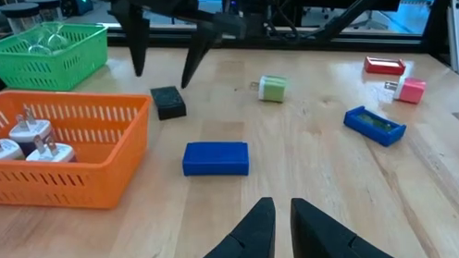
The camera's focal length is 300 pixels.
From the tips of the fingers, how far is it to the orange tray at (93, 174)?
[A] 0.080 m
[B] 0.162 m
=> B
